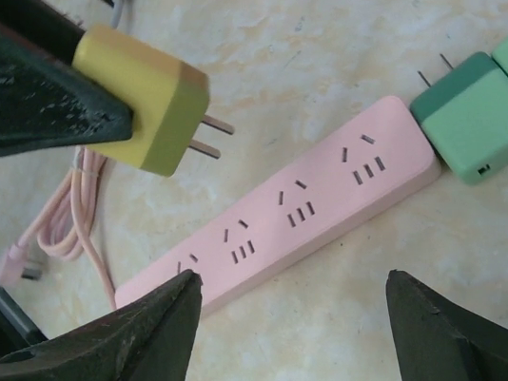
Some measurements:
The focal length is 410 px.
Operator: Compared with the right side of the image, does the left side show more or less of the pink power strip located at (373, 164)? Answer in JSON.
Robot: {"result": "less"}
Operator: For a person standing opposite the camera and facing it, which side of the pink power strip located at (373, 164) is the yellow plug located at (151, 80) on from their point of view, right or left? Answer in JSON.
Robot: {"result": "right"}
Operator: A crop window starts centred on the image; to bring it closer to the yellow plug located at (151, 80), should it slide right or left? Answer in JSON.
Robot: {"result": "left"}
